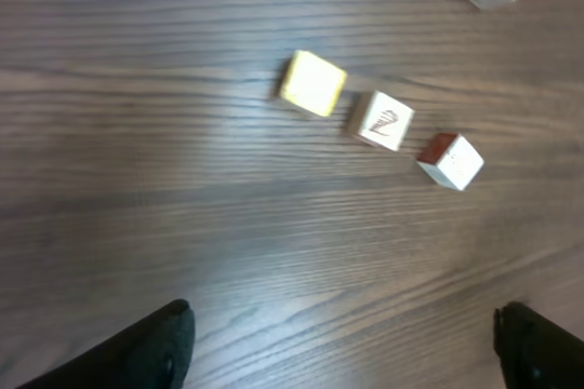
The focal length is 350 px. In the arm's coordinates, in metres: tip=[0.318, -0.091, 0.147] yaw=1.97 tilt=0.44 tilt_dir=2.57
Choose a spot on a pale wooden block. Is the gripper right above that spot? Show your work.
Pale wooden block: at (381, 119)
Spot straight below the gripper: (257, 198)
Offset right in the picture ≈ 0.076 m
Offset up in the picture ≈ 0.054 m
Picture right, in the arm's axes = (cos(yaw), sin(yaw)) = (cos(1.97), sin(1.97)) = (-0.389, 0.921)
Picture up, in the arm's axes = (-sin(yaw), cos(yaw)) = (-0.921, -0.389)
Move = offset right * picture right + offset up * picture up = 0.076 * (-0.389, 0.921) + 0.054 * (-0.921, -0.389) = (-0.079, 0.049) m
New position = tip + move = (0.318, -0.091) + (-0.079, 0.049) = (0.239, -0.042) m
Length of the move = sqrt((-0.079)^2 + 0.049^2) = 0.093 m
Lined up (within 0.02 m)? 0.093 >= 0.02, so no
